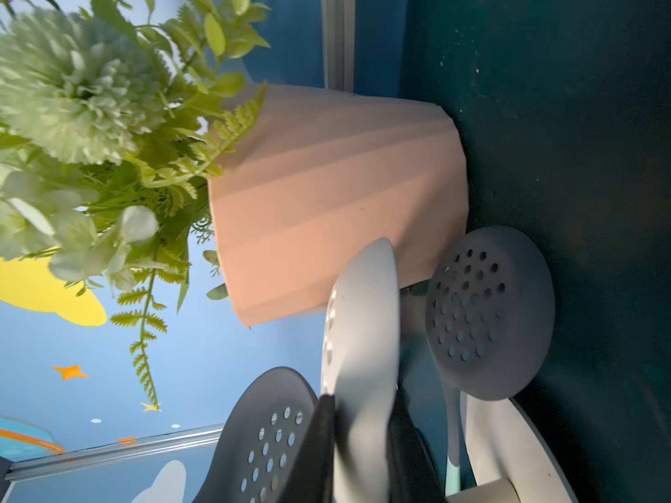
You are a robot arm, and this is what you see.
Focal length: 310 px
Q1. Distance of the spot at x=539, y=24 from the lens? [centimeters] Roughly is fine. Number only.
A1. 14

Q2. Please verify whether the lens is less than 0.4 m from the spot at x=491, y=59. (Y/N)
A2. Y

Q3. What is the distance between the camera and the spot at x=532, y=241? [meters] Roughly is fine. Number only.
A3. 0.17

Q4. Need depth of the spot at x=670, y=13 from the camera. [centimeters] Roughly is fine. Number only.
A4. 9

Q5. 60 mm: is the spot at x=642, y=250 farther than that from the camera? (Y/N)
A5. Y

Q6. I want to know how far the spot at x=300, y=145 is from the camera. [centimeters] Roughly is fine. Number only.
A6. 20

